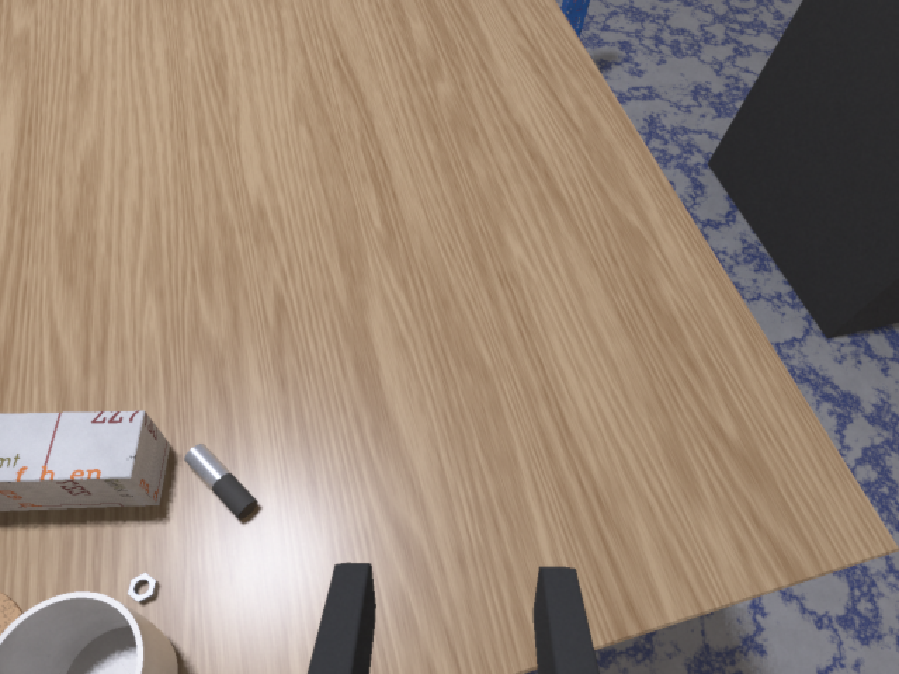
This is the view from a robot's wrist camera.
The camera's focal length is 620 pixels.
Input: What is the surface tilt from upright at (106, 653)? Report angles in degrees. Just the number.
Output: 90
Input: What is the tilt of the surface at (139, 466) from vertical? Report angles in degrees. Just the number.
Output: 1
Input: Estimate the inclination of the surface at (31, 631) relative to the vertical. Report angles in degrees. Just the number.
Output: 1
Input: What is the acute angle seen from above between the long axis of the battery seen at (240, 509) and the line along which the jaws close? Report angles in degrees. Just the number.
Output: 41
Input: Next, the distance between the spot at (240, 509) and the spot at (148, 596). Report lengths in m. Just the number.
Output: 0.080
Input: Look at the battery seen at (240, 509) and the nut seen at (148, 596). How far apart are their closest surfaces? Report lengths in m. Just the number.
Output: 0.065
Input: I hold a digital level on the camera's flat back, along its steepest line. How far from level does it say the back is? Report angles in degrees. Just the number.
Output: 32
